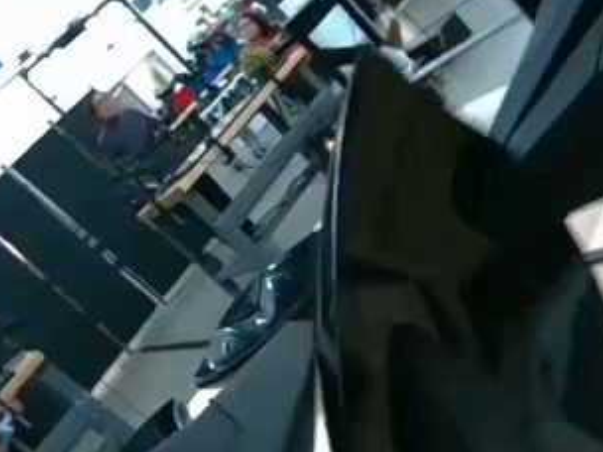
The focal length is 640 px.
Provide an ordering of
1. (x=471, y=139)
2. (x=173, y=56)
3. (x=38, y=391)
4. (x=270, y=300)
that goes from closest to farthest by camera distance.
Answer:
(x=471, y=139)
(x=270, y=300)
(x=38, y=391)
(x=173, y=56)

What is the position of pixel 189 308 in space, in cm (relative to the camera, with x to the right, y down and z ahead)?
(-74.0, 54.4, 422.1)

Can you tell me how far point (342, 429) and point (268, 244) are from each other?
3518 mm

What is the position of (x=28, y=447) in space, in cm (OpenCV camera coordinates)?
(-126.5, 102.5, 293.0)

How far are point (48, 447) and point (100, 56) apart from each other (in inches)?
96.86

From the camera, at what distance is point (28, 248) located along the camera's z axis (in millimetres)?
3938

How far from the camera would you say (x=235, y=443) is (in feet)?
0.211

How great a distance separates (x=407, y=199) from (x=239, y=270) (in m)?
3.459

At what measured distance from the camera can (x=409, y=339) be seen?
0.320ft

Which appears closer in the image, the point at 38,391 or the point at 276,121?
the point at 38,391

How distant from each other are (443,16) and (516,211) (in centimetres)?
449.1

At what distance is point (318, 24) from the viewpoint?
4183mm

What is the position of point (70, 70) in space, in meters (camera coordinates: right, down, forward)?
(-1.451, -0.974, 4.049)

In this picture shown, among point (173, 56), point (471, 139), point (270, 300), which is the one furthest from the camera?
point (173, 56)

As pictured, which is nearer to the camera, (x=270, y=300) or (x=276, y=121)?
(x=270, y=300)

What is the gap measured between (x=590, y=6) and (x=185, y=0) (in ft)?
14.646

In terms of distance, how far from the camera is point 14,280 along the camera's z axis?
385.8 centimetres

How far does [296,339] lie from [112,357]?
4192 mm

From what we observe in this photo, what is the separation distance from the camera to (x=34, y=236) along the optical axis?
395.0 centimetres

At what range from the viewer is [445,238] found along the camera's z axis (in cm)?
12.2

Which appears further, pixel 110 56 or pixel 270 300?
pixel 110 56

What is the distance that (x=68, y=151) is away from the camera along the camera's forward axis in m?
4.057

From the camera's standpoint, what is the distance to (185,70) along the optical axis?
4209 millimetres
